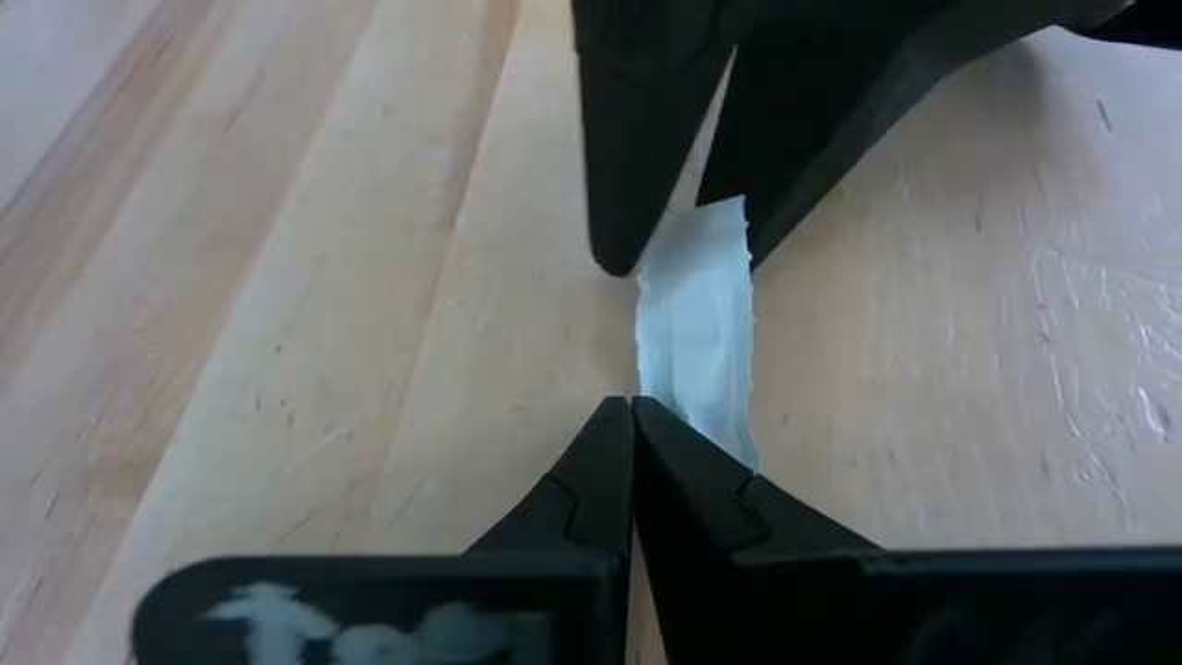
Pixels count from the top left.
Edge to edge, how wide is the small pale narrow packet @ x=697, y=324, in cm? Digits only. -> 1.8
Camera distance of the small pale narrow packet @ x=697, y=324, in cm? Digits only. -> 9.3
